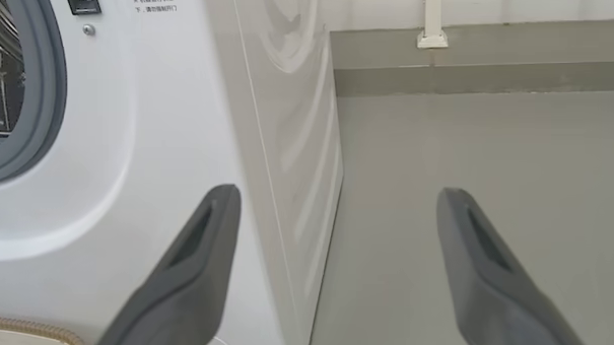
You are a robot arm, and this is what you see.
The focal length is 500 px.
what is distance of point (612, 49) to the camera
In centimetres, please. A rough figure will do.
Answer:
99 centimetres
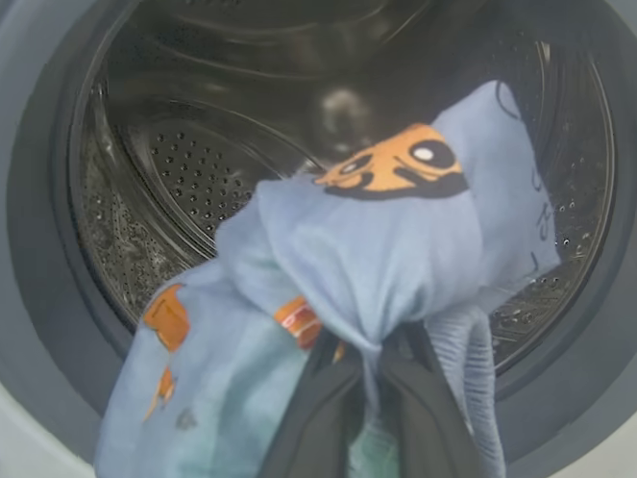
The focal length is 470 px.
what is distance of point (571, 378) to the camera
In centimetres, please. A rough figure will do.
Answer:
25 centimetres
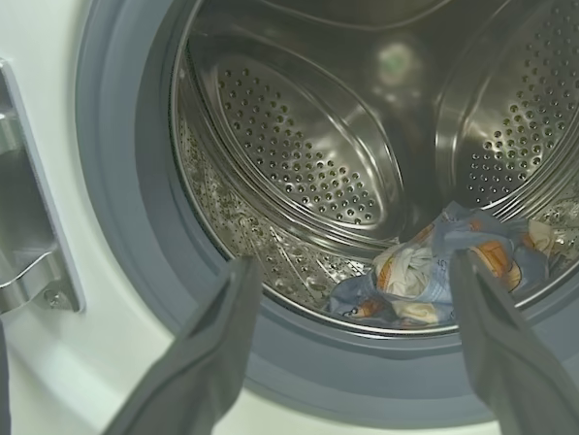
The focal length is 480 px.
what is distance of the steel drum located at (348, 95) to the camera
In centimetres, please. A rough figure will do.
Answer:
50 centimetres
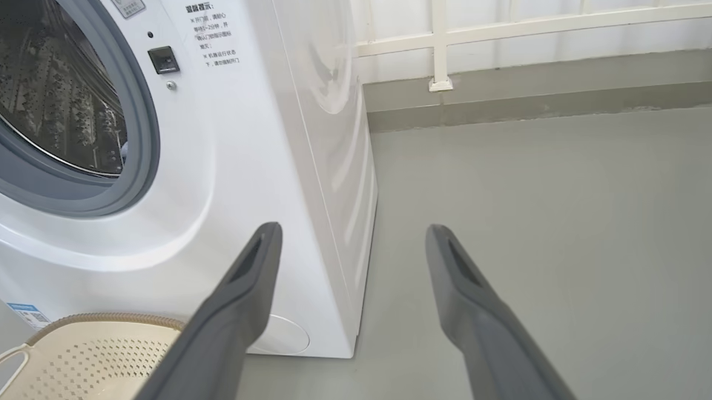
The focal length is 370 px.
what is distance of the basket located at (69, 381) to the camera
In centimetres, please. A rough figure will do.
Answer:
53 centimetres
